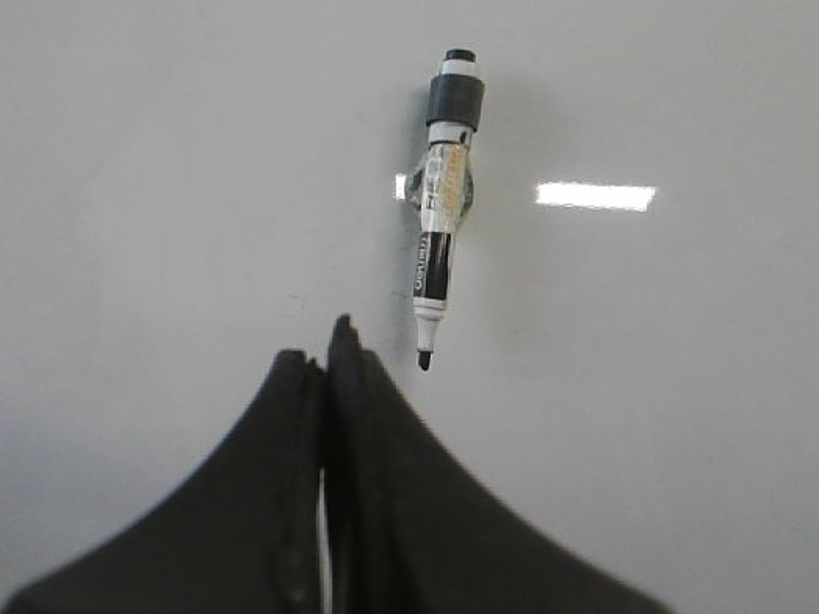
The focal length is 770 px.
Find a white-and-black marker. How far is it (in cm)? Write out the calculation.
Pixel: (442, 177)
Edge pixels: (420, 367), (454, 51)
Size in pixels = √((454 − 420)² + (367 − 51)²) = 318 px
Physical size ≈ 14.0 cm
Depth = focal length × physical size ÷ size in pixels = 770 × 14.0 ÷ 318 = 33.9 cm
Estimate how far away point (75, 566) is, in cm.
6.2
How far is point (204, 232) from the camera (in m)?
0.357
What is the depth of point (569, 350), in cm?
34.8
